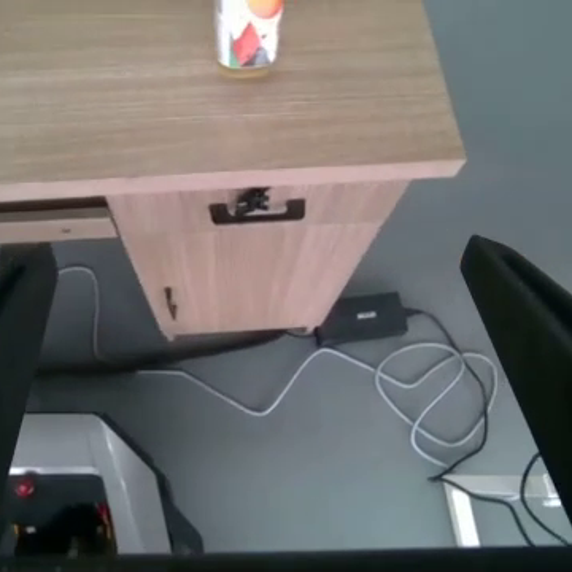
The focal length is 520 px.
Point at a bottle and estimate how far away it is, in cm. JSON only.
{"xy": [243, 23], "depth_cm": 46.3}
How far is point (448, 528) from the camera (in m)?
1.062
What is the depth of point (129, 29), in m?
0.555
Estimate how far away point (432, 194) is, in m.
1.346
